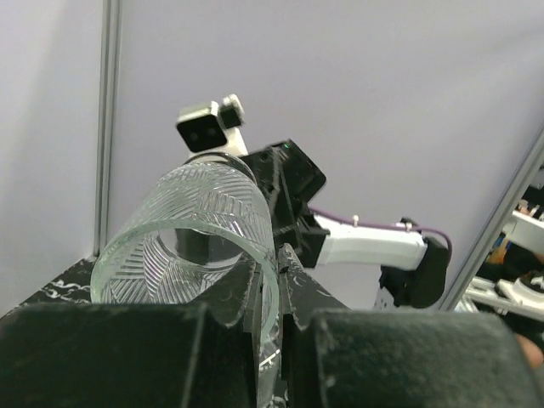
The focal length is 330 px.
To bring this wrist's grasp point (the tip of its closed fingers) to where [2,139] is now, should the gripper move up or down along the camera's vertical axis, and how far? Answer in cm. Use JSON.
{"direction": "up", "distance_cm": 14.4}

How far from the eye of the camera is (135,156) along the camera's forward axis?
918 mm

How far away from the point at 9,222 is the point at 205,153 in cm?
60.7

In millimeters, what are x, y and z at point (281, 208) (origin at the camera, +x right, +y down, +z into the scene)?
(8, 1, 312)

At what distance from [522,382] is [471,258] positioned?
3.265 ft

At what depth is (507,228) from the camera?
1.078 meters

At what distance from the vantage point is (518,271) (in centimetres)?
147.2

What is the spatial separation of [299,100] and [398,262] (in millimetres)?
472

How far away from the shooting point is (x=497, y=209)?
828 mm

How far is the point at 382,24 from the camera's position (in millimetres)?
722

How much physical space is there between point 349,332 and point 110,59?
0.959 meters

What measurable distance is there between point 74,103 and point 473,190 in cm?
98.9

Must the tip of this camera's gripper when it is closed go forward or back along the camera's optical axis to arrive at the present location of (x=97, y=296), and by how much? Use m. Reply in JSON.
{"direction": "back", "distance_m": 0.030}

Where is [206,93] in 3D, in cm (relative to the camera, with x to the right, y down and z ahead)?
(-16.6, -28.6, 82.9)

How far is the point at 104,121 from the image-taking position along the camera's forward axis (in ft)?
2.877

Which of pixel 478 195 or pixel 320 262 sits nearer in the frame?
pixel 320 262

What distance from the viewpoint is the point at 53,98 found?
0.702m

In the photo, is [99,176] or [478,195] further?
[99,176]

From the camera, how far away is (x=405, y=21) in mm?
714

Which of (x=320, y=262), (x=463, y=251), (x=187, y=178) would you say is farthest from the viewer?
(x=463, y=251)

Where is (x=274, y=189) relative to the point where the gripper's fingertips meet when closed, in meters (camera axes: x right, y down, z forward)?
(0.003, -0.035, 0.146)

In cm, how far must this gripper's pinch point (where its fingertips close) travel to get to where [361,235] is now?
34.3

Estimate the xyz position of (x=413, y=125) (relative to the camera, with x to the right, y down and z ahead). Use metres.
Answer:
(0.335, -0.195, 0.787)

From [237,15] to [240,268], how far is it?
798 mm

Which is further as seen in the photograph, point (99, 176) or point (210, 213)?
point (99, 176)

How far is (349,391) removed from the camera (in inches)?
1.33

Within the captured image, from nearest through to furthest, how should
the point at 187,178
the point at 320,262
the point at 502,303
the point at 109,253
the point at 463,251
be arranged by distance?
1. the point at 109,253
2. the point at 187,178
3. the point at 320,262
4. the point at 463,251
5. the point at 502,303
